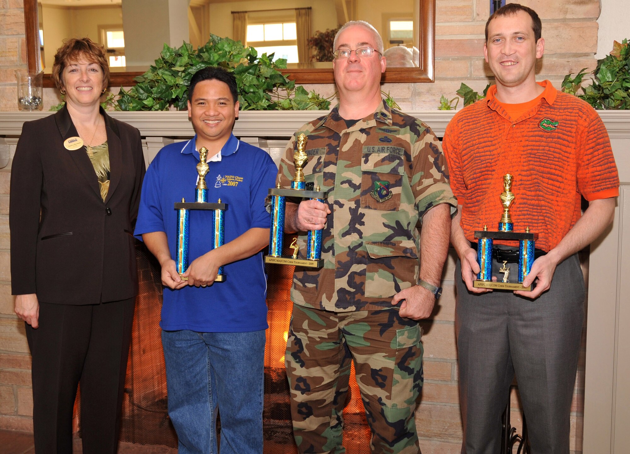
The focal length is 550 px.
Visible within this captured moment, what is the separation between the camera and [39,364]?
2125 mm

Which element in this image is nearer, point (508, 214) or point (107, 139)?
point (508, 214)

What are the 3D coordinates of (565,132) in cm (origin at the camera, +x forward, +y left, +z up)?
(185, -84, 32)

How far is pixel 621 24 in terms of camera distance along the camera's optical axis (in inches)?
100

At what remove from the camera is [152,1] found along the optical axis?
283cm

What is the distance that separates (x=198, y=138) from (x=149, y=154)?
0.55 meters

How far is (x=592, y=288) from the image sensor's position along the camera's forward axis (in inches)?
91.4

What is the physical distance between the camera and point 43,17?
2.95 m

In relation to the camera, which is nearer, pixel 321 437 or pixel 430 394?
pixel 321 437

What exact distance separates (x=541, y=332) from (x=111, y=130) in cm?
183

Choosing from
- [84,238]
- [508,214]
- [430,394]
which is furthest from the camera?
[430,394]

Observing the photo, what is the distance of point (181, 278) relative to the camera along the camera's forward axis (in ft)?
6.62

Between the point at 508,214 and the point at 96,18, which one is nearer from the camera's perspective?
the point at 508,214

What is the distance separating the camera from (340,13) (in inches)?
104

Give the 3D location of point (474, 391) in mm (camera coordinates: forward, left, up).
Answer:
(1927, -559, -577)

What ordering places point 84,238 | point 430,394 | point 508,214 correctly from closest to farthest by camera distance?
point 508,214 < point 84,238 < point 430,394

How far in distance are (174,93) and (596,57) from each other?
1958 millimetres

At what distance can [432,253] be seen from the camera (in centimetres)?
192

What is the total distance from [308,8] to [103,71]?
1042mm

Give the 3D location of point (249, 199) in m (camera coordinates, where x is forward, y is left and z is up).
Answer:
(2.11, 0.25, 0.11)

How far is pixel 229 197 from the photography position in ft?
6.85

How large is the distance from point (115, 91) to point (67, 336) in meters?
1.40

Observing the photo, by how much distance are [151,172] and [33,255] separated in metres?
0.55
